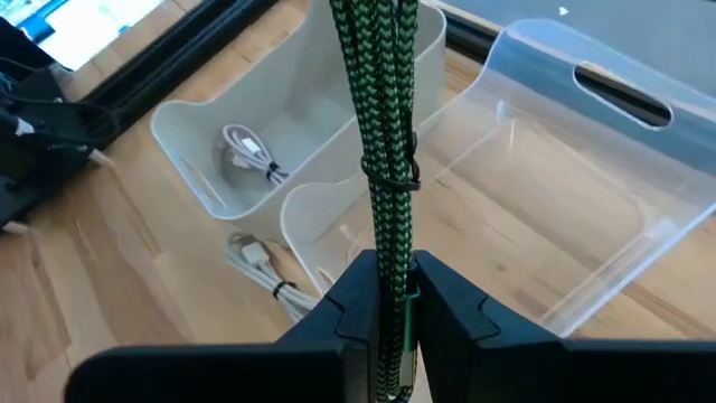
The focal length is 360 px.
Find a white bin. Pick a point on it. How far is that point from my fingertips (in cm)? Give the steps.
Where the fingertips would meet: pixel (400, 263), depth ≈ 10.9 cm
White bin: pixel (567, 189), depth ≈ 24.2 cm
Ahead = object depth − fingertip depth = 24.2 − 10.9 = 13.3 cm
Right of the fingertips ≈ 12.5 cm
Down from the fingertips ≈ -2.6 cm
Total distance = √(ahead² + right² + down²) = √(13.3² + 12.5² + (-2.6)²) = 18.4 cm
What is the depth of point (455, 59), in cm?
31.6
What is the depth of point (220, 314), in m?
0.27
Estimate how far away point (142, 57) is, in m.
0.42
